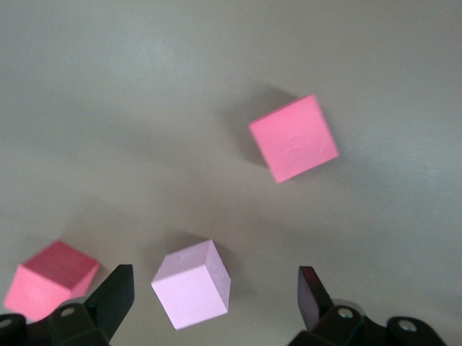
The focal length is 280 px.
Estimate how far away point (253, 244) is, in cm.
33.7
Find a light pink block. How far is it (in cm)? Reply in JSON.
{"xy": [191, 282], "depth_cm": 28.5}
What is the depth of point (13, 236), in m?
0.354
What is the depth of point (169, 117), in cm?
30.6
